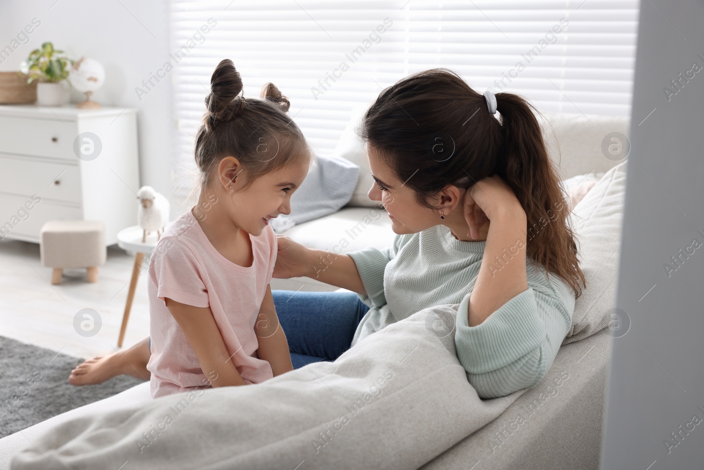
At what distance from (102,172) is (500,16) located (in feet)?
7.70

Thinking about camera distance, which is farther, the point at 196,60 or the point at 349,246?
the point at 196,60

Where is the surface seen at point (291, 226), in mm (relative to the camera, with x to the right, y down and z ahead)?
(-249, -37, 2395)

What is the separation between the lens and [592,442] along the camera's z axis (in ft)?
2.55

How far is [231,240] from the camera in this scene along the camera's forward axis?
112cm

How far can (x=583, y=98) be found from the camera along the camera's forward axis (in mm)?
2715

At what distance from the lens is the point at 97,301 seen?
2773 millimetres

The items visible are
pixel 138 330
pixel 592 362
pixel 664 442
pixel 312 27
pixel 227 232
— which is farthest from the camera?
pixel 312 27

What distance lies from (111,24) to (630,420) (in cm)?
382

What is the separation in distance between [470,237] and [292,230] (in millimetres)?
1374

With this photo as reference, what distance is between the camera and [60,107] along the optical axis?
345 centimetres

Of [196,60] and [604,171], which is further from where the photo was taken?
[196,60]

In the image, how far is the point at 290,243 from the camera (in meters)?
1.30

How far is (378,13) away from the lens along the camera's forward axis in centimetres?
307

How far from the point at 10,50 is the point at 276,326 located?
12.3 feet

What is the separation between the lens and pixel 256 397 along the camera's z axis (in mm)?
528

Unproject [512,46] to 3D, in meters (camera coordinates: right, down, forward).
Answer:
(0.78, -0.92, 2.80)

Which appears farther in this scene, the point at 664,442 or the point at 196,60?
the point at 196,60

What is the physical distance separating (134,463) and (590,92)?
8.87ft

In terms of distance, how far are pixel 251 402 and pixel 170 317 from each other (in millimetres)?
588

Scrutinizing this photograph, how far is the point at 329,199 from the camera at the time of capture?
8.43 feet

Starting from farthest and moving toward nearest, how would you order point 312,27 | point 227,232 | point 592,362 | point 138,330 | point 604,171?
point 312,27 → point 138,330 → point 604,171 → point 227,232 → point 592,362

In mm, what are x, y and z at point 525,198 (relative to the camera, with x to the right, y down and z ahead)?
(290, -60, 964)
